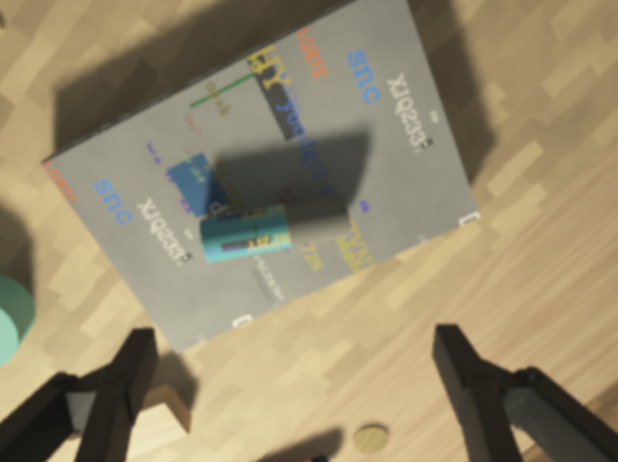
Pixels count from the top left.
The block at column 156, row 422 sits 31 centimetres from the camera.
Depth comparison of the surface at column 505, row 298 and the book at column 272, row 150: the farther is the surface at column 505, row 298.
The battery at column 274, row 228 has a depth from the camera of 24 centimetres.
The estimated depth of the surface at column 263, row 425 from the camera is 34 centimetres.
The image puts the coin at column 369, row 439 at a depth of 35 centimetres.
